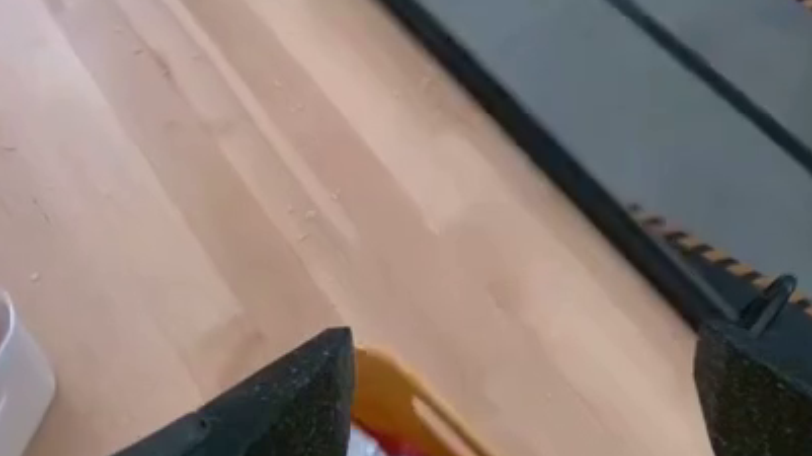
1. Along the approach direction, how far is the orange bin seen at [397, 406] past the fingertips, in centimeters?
Approximately 20.7 centimeters.
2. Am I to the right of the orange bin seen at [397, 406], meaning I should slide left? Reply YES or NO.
YES.
